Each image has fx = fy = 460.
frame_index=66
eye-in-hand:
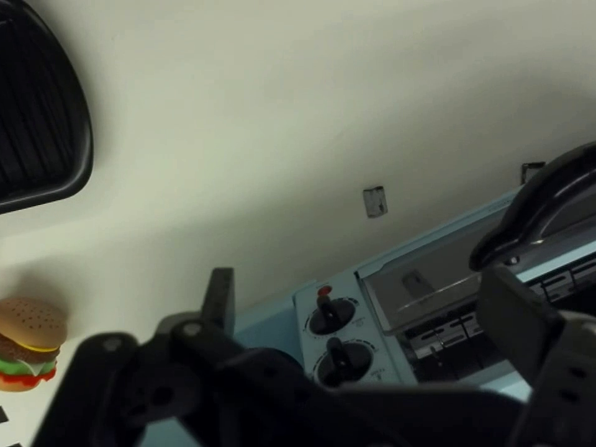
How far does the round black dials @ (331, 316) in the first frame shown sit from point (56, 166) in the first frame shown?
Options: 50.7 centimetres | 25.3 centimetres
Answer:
25.3 centimetres
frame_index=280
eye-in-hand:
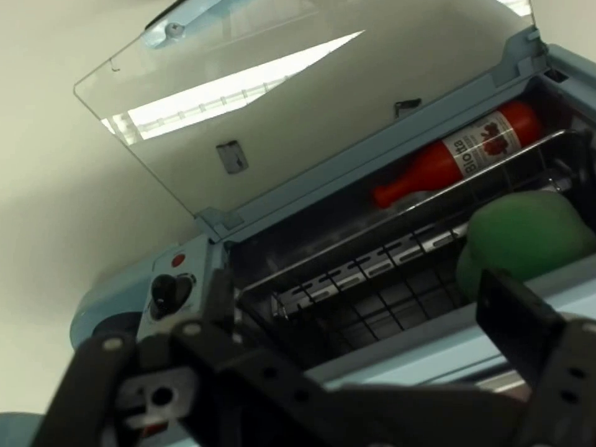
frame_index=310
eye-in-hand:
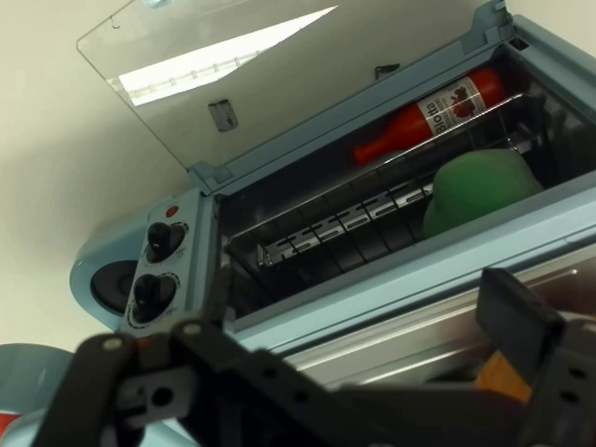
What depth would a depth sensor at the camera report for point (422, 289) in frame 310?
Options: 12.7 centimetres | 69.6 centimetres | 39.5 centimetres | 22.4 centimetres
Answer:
22.4 centimetres
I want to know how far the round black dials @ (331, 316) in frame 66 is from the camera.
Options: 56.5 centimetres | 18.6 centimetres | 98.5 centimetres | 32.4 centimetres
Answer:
32.4 centimetres
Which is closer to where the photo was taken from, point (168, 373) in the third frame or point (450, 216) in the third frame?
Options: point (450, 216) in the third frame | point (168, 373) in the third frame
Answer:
point (168, 373) in the third frame
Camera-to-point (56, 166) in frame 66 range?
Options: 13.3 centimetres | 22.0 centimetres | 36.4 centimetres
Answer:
36.4 centimetres
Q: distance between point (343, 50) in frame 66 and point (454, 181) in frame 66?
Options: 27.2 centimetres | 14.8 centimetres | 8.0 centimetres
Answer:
14.8 centimetres
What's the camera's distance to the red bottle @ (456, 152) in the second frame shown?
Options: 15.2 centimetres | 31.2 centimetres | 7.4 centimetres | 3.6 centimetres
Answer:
31.2 centimetres
